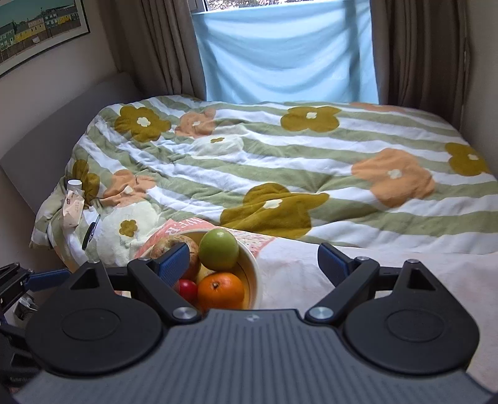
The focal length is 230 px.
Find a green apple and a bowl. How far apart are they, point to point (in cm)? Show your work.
Green apple: at (218, 249), depth ≈ 27.9 cm
Bowl: at (253, 273), depth ≈ 27.6 cm
Gap in the image plane ≈ 5.2 cm
Depth gap = 27.9 - 27.6 = 0.3 cm
Total distance = √(gap in the image plane² + depth gap²) = √(5.2² + 0.3²) = 5.2 cm
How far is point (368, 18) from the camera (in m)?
0.909
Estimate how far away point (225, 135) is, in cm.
100.3
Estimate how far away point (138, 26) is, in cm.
109.1
